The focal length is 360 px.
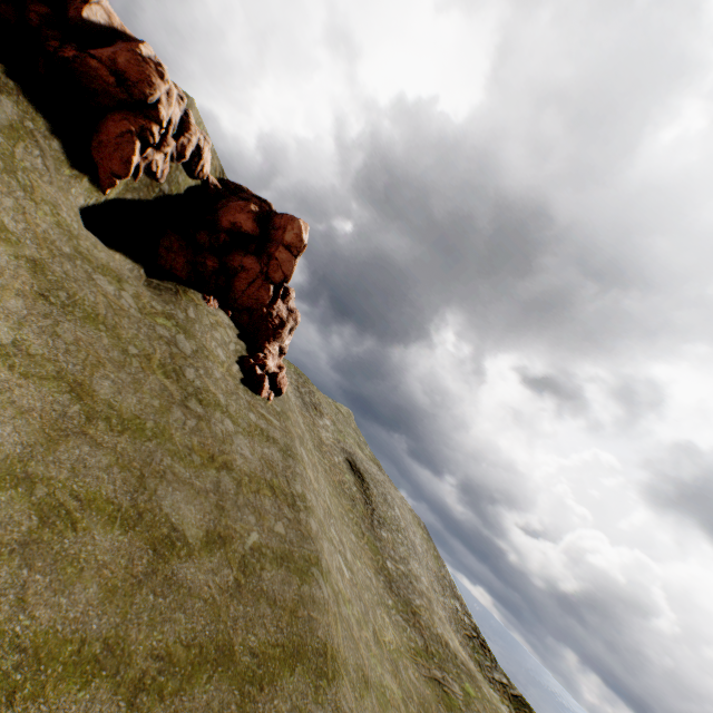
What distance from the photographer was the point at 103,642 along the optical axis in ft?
25.7

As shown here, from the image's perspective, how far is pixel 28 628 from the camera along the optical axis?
6906 millimetres

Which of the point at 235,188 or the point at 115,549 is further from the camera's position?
the point at 235,188

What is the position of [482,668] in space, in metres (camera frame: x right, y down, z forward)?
(14.89, 36.79, 41.97)

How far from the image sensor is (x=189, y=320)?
18672 mm

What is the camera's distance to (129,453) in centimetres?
1122

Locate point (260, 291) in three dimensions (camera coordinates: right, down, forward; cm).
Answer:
(-649, -439, 2402)

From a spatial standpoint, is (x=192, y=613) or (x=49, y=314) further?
(x=49, y=314)

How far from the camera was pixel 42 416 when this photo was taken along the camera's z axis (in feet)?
31.1

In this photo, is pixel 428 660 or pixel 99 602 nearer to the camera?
pixel 99 602

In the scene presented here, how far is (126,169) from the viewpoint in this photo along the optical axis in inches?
651

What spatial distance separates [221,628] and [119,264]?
1509 centimetres

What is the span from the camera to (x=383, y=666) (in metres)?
18.2

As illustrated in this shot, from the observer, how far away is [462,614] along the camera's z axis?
46781 millimetres

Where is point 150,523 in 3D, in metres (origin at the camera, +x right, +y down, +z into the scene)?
(-6.02, 4.88, 10.45)

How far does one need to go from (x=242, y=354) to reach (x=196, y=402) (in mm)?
7282

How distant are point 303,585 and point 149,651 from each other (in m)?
6.30

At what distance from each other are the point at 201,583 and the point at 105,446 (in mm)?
4967

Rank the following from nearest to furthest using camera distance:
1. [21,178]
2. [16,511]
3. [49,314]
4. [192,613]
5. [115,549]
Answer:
[16,511], [115,549], [192,613], [49,314], [21,178]

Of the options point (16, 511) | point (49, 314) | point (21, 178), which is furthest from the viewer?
point (21, 178)

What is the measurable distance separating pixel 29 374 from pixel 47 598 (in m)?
5.64

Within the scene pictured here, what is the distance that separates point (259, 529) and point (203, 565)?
308 cm

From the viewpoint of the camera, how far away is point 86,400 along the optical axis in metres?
10.9
